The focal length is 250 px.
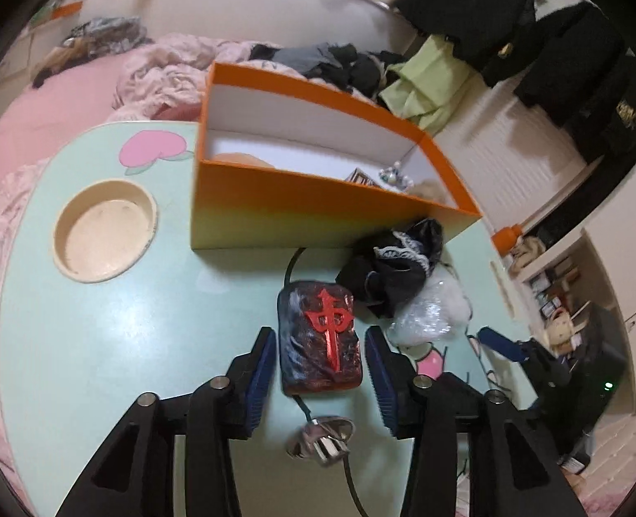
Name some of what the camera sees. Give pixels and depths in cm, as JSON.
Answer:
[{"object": "dark red mahjong-tile block", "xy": [320, 337], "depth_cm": 11.6}, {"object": "table", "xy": [114, 338], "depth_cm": 9.2}]

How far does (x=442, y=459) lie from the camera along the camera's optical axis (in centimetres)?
4.2

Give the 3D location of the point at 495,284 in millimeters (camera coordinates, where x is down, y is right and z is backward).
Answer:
(33, 241, -286)

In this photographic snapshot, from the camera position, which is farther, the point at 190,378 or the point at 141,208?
the point at 141,208

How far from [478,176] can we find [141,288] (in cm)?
107.2

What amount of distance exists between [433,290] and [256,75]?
8.34 inches

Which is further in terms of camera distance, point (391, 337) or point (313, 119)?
point (313, 119)

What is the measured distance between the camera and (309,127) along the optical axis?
0.221 meters

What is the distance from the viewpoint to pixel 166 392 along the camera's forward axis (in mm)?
92

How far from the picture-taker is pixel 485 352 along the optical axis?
8.23 inches

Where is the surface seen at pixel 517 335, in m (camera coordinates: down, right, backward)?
(0.103, 0.277, -0.261)

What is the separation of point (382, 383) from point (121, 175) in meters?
0.207

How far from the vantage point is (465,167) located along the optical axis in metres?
0.875

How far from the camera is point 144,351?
0.318 feet

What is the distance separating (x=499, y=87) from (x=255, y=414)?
1209mm

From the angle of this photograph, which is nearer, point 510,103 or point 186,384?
point 186,384

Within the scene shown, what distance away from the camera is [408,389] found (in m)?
0.073

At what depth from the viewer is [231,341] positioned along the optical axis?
12.0cm
